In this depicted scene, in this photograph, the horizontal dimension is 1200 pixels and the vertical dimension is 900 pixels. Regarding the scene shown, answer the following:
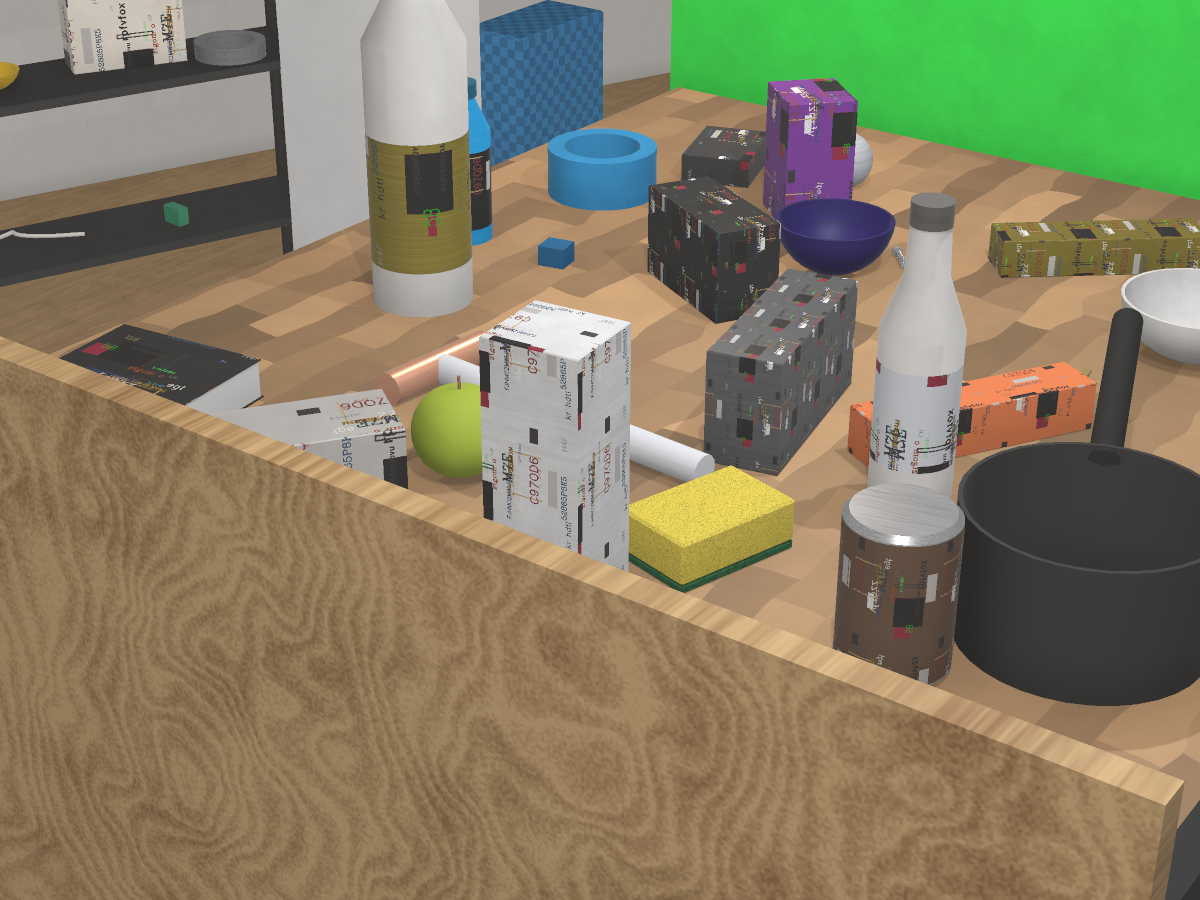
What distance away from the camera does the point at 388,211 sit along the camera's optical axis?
1710 millimetres

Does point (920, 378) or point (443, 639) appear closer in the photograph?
point (443, 639)

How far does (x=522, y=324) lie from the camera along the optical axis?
1212mm

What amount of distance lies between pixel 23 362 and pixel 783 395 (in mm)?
551

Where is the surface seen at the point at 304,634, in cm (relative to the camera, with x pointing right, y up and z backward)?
(-16.1, -10.0, -109.8)

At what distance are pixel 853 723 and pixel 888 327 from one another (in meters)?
0.540

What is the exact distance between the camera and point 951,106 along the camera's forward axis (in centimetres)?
214.0

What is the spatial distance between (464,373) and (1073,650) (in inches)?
22.69

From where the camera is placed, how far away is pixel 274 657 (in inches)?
44.21

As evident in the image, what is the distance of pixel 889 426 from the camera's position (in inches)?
55.16

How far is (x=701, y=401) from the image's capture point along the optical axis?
160.1cm

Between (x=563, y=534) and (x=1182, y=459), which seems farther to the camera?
(x=1182, y=459)

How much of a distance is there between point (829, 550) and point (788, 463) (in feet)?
0.427

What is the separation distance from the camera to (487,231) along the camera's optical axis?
1.902 meters

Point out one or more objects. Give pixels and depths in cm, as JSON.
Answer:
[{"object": "bottle", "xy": [920, 359], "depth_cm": 136.8}]

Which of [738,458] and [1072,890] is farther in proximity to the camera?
[738,458]

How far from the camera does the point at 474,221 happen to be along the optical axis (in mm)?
1887

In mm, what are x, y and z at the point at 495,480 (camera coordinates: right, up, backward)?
(-64, -19, -1235)
